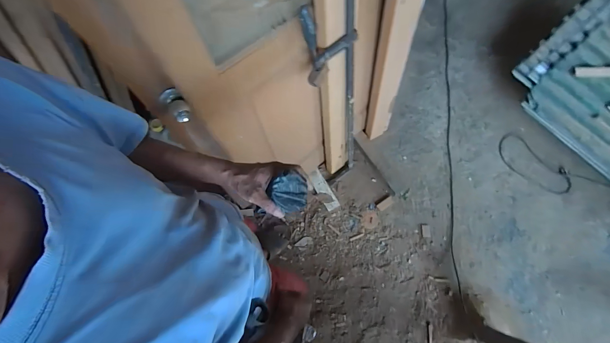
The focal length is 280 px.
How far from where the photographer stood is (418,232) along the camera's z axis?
1.449 metres

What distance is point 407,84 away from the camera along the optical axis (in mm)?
1687

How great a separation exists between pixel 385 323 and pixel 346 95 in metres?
1.022

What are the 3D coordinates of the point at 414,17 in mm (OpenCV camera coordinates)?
(355, -502, 913)

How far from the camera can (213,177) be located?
49.6 cm

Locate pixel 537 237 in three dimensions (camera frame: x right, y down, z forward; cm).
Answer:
(117.8, 33.5, 142.2)

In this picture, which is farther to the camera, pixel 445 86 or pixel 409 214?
pixel 445 86

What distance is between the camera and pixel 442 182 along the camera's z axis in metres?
1.533

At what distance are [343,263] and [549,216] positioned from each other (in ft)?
3.585

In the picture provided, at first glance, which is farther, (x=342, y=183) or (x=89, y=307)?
(x=342, y=183)

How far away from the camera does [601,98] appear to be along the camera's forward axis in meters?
1.402

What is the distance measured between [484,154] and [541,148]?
29.7cm

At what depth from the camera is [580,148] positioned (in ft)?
4.578

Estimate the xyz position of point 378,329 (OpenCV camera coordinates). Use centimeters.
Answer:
(33.1, 71.2, 126.4)

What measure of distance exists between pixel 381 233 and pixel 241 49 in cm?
110.6

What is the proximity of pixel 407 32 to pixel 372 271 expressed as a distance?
1.037 metres

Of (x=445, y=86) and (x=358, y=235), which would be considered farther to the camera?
(x=445, y=86)

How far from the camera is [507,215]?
1476 millimetres

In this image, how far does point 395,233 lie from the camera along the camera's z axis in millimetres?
1442

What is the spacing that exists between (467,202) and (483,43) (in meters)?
1.052

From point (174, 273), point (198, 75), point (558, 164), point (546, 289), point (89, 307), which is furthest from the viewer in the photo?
point (558, 164)

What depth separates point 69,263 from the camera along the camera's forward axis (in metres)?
0.192

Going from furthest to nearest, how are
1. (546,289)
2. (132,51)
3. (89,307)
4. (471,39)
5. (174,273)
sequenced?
(471,39) → (546,289) → (132,51) → (174,273) → (89,307)
